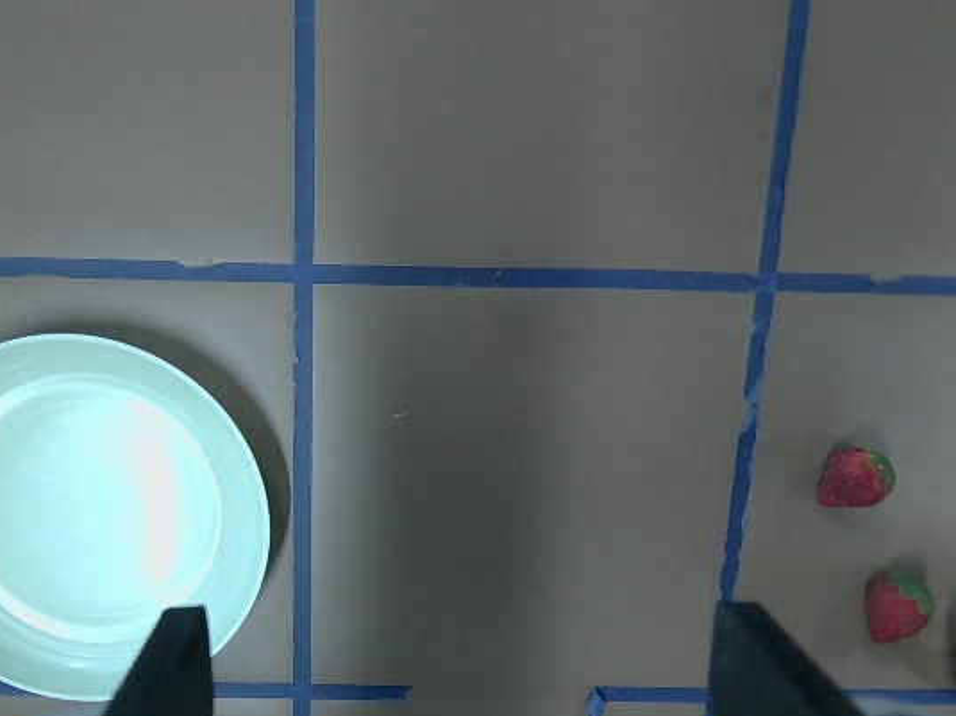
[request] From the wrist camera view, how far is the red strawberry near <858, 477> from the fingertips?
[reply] about 34.8cm
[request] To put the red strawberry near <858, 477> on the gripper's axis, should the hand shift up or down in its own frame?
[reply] down
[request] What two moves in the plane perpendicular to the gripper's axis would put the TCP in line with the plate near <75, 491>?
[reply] 18.9cm to the left / 5.5cm down
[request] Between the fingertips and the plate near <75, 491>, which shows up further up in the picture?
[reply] the plate near <75, 491>
